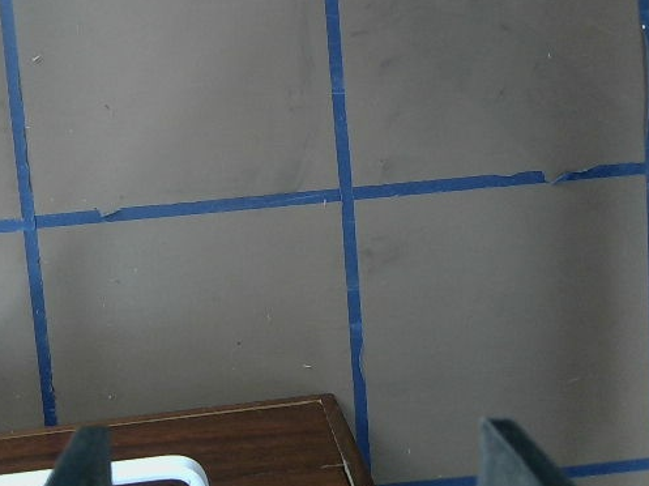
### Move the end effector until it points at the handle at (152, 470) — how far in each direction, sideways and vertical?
6.2 centimeters to the left; 9.3 centimeters down

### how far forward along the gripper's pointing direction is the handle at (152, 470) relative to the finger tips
approximately 15.0 centimeters

